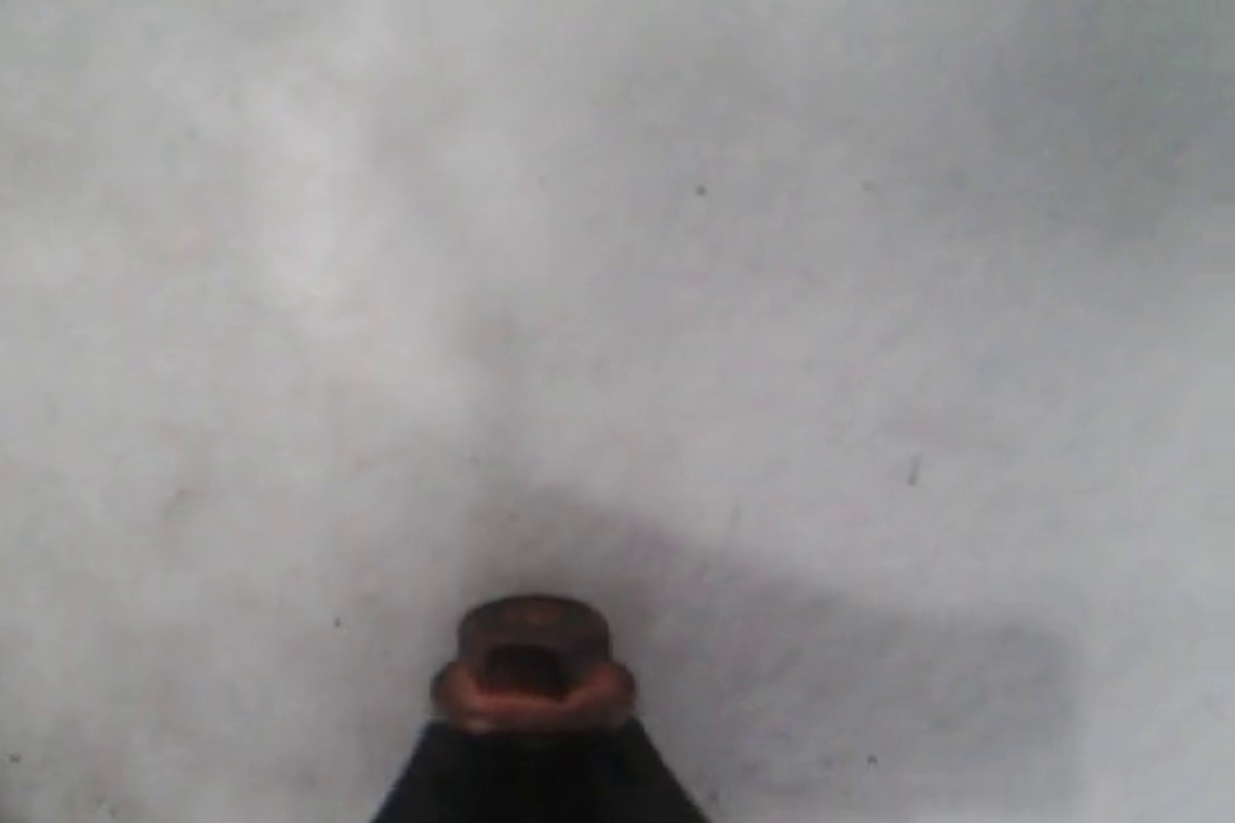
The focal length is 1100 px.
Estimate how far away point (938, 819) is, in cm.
12.3
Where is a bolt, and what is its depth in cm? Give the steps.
Location: (531, 672)
Endpoints: (450, 664), (618, 664)
Span in pixels = 618 - 450 = 168 px
Real span ≈ 1.6 cm
Depth = focal length · real span / span in pixels = 1100 · 1.6 / 168 = 10.5 cm
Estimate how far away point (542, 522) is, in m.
0.116
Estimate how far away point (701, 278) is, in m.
0.112
